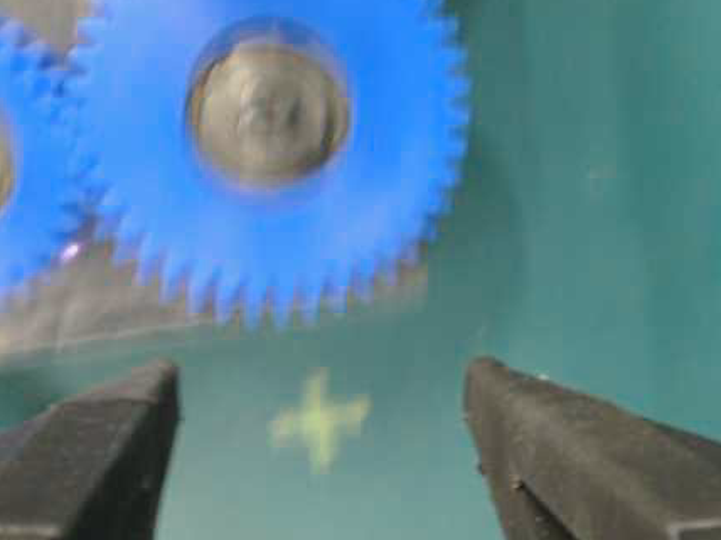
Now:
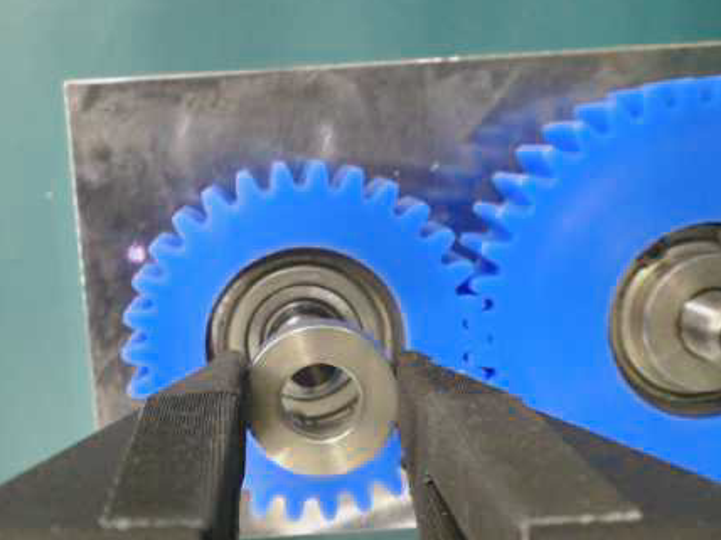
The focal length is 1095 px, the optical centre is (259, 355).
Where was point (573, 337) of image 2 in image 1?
[159, 125]
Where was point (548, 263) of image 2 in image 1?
[127, 62]
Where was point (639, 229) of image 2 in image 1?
[200, 27]
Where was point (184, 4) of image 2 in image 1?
out of view
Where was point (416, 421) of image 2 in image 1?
on the gripper
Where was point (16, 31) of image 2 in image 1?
out of view
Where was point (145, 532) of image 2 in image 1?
on the gripper
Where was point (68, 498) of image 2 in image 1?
on the gripper
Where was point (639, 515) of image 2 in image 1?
on the gripper
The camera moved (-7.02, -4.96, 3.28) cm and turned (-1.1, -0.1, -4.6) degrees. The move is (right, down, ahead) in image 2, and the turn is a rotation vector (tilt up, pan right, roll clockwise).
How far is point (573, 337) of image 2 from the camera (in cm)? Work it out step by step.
In image 1: (159, 125)
Lens distortion: small
Without the rotation = (159, 125) rotated by (1.1, 0.1, 4.6) degrees = (180, 96)
Parallax in x = 180 - 573 = -393 px
Pixels from centre = 180 - 259 = -79 px
Depth = (focal length * move right - pixels from centre * move ahead) / parallax = (1095 * (-7.02) - (-79) * 3.28) / (-393) = (-7686.9 - (-259.12)) / (-393) = -7427.78 / (-393) = 18.9 cm
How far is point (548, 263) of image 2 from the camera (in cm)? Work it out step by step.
In image 1: (127, 62)
Lens distortion: small
Without the rotation = (127, 62) rotated by (1.1, 0.1, 4.6) degrees = (153, 30)
Parallax in x = 153 - 548 = -395 px
Pixels from centre = 153 - 259 = -106 px
Depth = (focal length * move right - pixels from centre * move ahead) / parallax = (1095 * (-7.02) - (-106) * 3.28) / (-395) = (-7686.9 - (-347.68)) / (-395) = -7339.22 / (-395) = 18.6 cm
